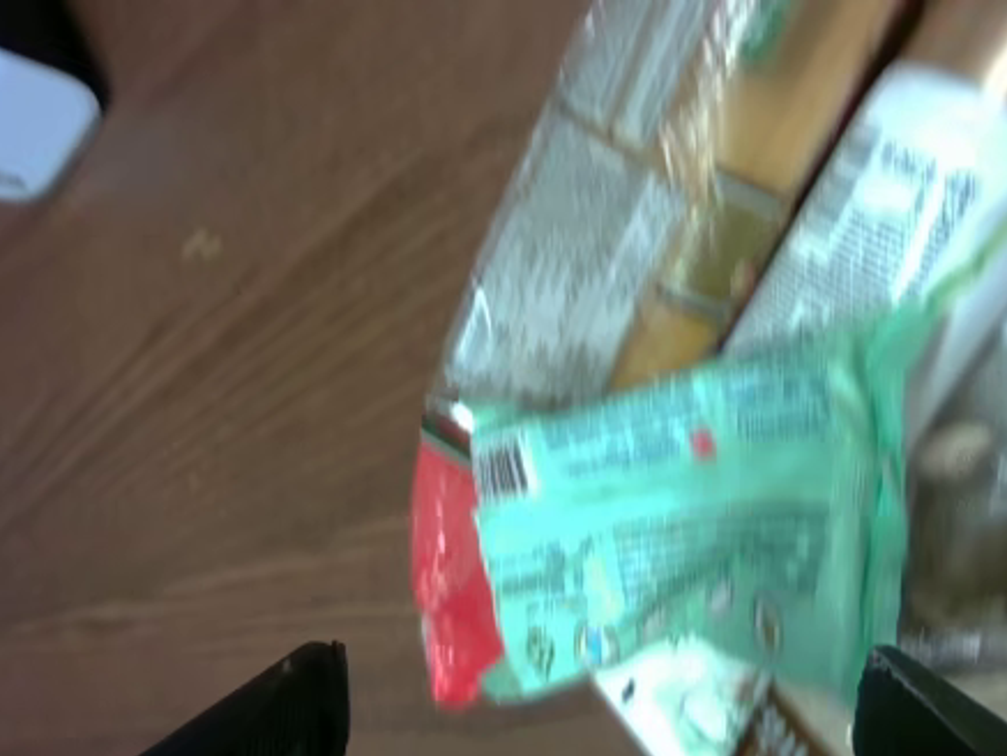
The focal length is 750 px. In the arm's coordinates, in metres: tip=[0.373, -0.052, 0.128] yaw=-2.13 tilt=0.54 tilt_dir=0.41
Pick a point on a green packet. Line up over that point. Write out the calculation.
Green packet: pixel (690, 515)
Going straight down, the gripper lands at: (744, 544)
Offset right in the picture: about -0.013 m
Offset up in the picture: about 0.004 m
Picture right, in the arm's axes = (cos(yaw), sin(yaw)) = (cos(-2.13), sin(-2.13)) = (-0.531, -0.848)
Picture up, in the arm's axes = (-sin(yaw), cos(yaw)) = (0.848, -0.531)
Move = offset right * picture right + offset up * picture up = -0.013 * (-0.531, -0.848) + 0.004 * (0.848, -0.531) = (0.010, 0.009) m
Target = tip + move = (0.373, -0.052) + (0.010, 0.009) = (0.383, -0.043) m
Distance to move = sqrt(0.010^2 + 0.009^2) = 0.013 m
Already lined up (within 0.02 m)? 0.013 < 0.02, so yes
